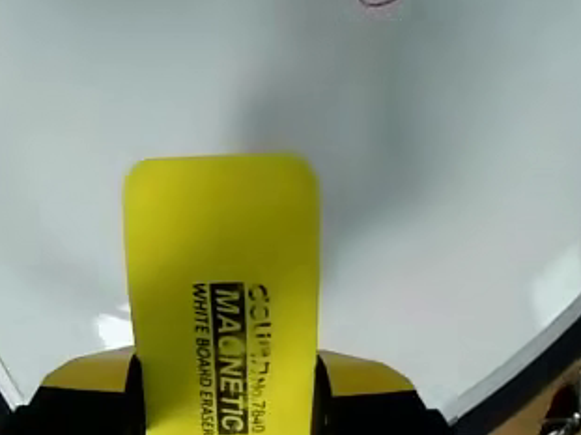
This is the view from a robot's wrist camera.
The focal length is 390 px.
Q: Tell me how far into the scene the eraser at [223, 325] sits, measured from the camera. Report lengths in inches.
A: 3.5 inches.
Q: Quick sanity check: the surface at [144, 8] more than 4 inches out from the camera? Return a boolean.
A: True
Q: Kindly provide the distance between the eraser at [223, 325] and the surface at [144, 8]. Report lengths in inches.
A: 7.8 inches.
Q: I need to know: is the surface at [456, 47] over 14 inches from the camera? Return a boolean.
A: False
